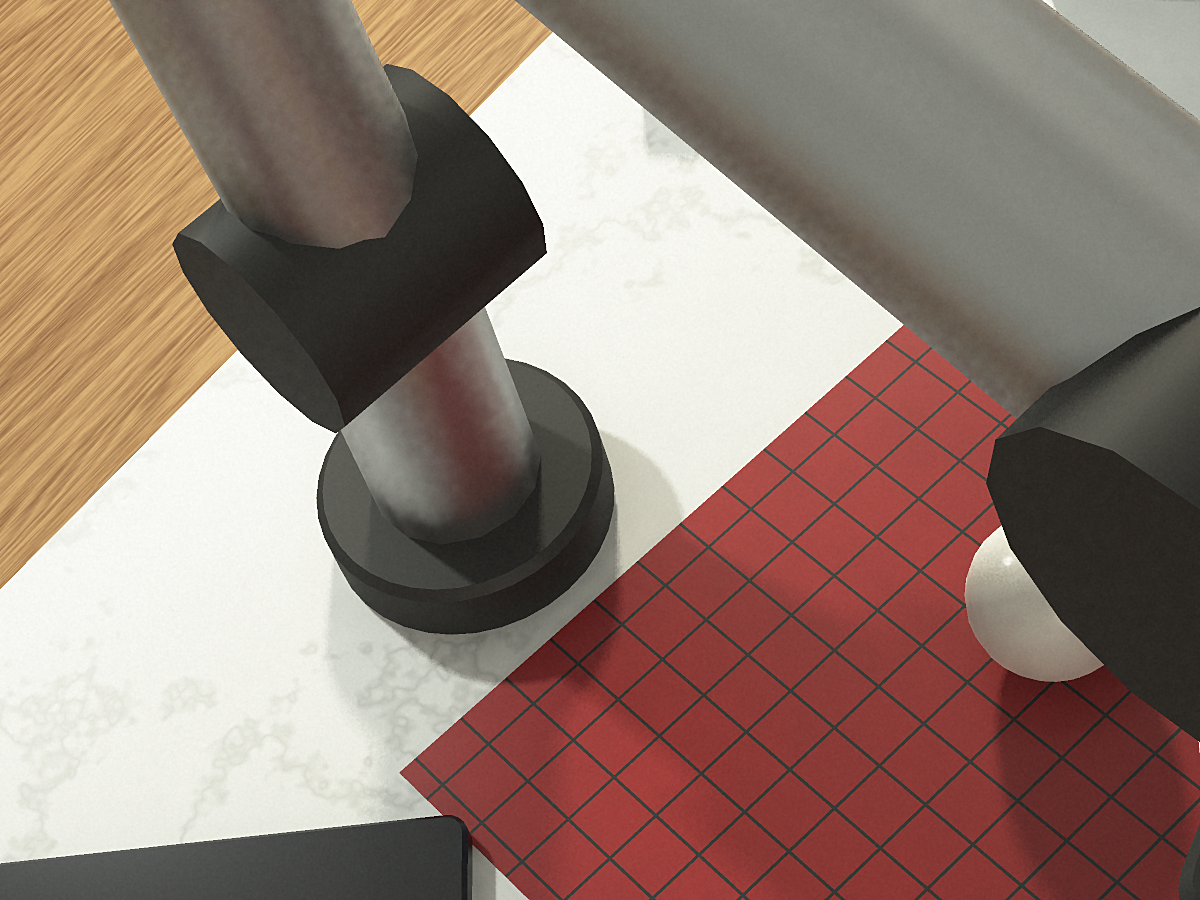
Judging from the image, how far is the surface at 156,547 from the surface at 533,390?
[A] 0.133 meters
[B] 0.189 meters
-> [B] 0.189 meters
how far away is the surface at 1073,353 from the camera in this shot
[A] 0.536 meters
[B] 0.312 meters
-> [A] 0.536 meters
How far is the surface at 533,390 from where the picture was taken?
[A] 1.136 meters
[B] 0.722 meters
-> [A] 1.136 meters
